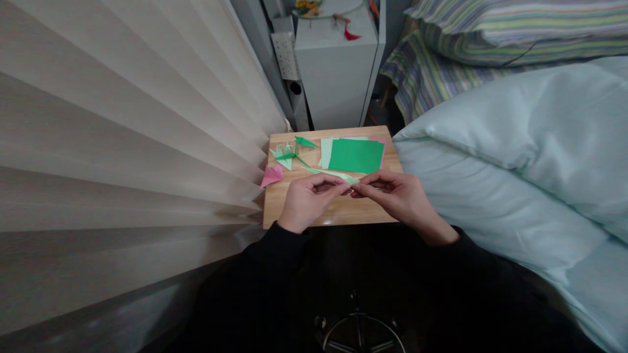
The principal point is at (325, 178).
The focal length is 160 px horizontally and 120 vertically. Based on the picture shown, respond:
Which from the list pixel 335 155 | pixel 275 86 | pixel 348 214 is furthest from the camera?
pixel 275 86

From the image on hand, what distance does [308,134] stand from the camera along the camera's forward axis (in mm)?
535

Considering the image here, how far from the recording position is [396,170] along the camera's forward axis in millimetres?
445

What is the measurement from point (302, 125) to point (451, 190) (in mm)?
799

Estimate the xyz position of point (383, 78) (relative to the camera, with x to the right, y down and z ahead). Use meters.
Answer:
(0.369, -0.849, 0.993)

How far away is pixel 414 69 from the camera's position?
62.8 cm

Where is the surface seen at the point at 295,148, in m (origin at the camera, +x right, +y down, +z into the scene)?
(-0.097, -0.126, 0.501)

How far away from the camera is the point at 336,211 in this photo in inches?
16.29

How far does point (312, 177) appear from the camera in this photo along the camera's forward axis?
0.741ft

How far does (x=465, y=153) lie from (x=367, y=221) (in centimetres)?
31.3

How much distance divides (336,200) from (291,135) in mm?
330

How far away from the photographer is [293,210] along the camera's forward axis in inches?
8.35

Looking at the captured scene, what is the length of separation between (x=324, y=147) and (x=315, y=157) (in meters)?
0.06

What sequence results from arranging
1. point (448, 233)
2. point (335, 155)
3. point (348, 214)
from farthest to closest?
1. point (335, 155)
2. point (348, 214)
3. point (448, 233)

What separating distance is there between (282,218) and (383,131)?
0.48 metres

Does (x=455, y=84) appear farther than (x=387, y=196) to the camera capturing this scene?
Yes

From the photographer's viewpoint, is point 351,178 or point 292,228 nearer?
point 292,228

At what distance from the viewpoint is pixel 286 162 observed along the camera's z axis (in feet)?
1.58

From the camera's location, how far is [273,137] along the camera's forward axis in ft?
1.76

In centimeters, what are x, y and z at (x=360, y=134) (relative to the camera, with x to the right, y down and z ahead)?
(11.5, -19.4, 51.6)

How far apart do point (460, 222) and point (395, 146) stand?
0.32 metres

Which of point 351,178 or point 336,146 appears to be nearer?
point 351,178

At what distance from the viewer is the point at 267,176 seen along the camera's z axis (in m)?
0.44
